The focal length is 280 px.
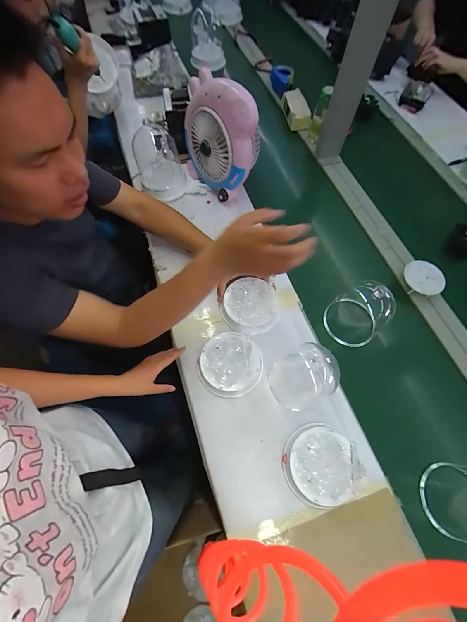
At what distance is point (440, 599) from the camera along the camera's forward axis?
0.068m

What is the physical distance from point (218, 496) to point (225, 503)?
0.70 inches

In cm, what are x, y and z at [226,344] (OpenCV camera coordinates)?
(-1.6, 7.8, 65.2)

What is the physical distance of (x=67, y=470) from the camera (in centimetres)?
33.3

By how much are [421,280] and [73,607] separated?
89.3cm

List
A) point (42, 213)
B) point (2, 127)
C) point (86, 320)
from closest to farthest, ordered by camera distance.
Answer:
point (2, 127), point (42, 213), point (86, 320)

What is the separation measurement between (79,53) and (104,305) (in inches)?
27.86

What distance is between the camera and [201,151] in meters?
0.829

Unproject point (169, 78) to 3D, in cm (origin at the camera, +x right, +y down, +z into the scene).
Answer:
(-26.3, -95.7, 116.5)

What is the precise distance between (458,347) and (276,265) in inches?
23.64

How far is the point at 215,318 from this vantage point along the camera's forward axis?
28.50 inches

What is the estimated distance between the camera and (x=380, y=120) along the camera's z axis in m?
1.021

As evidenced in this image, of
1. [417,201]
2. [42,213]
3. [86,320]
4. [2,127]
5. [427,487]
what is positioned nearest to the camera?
[2,127]

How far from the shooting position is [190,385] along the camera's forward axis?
2.221 ft

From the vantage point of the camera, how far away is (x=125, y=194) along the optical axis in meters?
0.717

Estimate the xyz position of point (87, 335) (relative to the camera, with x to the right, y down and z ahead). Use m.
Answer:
(-0.285, 0.049, 0.553)

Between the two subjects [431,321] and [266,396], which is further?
[431,321]

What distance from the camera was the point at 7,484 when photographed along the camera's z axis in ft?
0.853

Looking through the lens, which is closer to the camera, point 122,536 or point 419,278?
point 122,536

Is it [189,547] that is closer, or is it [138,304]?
[138,304]

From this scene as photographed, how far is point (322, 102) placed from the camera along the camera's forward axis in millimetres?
831

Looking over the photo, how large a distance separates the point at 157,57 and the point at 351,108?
94.3 centimetres

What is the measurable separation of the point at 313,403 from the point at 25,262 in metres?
0.630
